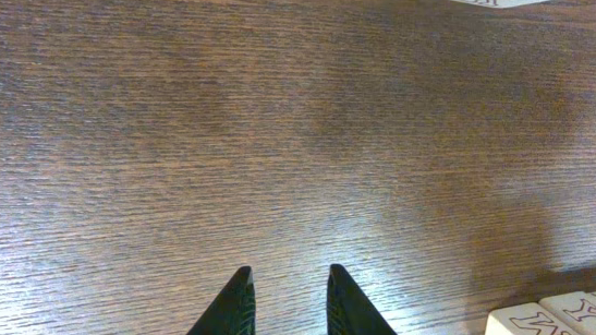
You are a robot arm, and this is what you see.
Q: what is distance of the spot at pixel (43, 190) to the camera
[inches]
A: 4.5 inches
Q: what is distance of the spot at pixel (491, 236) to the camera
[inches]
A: 6.6 inches
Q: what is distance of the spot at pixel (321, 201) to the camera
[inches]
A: 5.5 inches
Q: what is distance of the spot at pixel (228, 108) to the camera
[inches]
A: 4.8 inches
